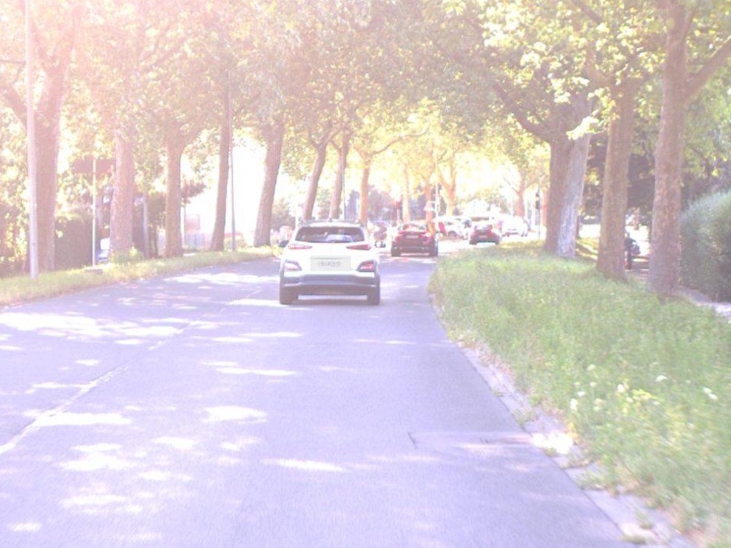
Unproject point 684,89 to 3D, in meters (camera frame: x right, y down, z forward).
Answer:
(6.48, -3.72, 54.50)

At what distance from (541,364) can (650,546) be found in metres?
12.3

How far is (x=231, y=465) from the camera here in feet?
55.9

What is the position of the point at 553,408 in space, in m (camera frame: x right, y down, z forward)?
(1.54, 1.09, 21.94)

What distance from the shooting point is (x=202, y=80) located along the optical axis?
7809 cm

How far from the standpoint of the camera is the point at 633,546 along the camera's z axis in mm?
12879

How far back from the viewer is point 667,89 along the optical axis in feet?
180

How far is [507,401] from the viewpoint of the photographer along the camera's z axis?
76.0ft

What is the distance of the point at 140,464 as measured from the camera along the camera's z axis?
17.1m

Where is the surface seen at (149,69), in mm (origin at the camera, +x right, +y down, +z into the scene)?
(-5713, -5357, 70789)

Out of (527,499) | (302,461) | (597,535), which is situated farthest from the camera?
(302,461)

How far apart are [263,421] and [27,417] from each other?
1.85 m

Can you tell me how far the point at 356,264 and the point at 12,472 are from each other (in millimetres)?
31089

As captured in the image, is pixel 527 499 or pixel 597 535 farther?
pixel 527 499

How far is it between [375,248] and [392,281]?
0.69 metres

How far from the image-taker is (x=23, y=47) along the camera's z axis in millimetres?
63153

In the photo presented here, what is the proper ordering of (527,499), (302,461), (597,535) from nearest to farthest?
(597,535), (527,499), (302,461)

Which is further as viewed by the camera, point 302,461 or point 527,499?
point 302,461

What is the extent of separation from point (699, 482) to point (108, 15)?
53.4m

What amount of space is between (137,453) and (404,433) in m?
2.75

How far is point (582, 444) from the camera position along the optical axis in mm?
18744

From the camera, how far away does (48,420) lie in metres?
20.8
